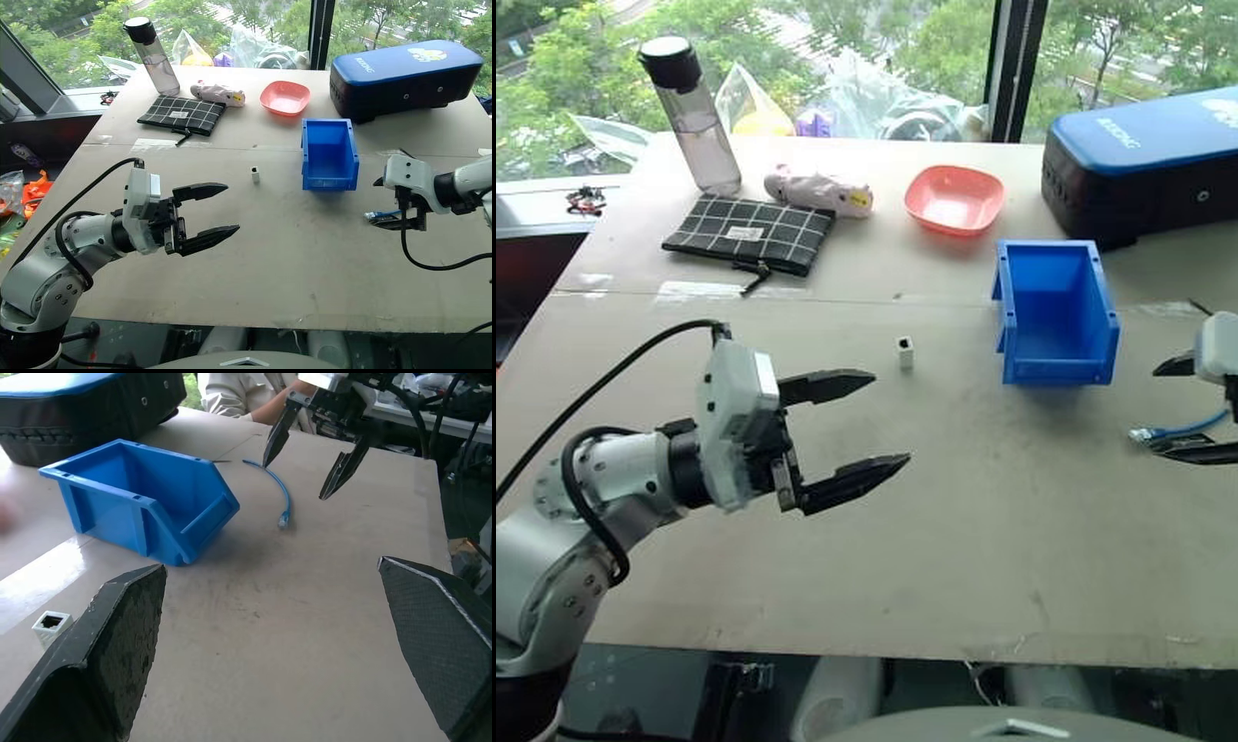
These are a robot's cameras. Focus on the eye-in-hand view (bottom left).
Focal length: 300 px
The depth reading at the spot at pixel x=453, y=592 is 2.7 inches.
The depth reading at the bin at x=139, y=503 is 10.3 inches.
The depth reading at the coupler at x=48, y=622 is 8.3 inches.
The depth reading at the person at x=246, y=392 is 40.6 inches.
